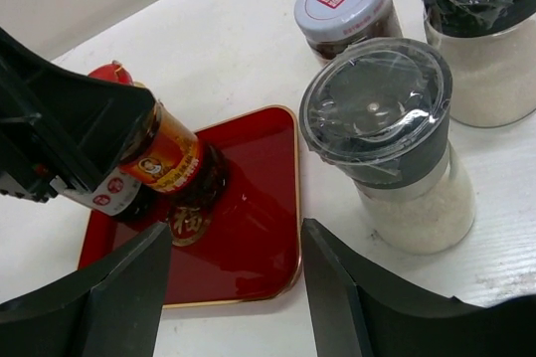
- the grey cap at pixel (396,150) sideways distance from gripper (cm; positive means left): -6.0
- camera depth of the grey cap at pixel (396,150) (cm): 14.6
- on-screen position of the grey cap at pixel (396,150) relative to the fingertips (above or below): above
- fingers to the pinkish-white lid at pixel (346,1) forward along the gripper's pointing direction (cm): 16.2
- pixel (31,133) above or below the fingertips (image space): above
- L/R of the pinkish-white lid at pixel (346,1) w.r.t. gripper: right
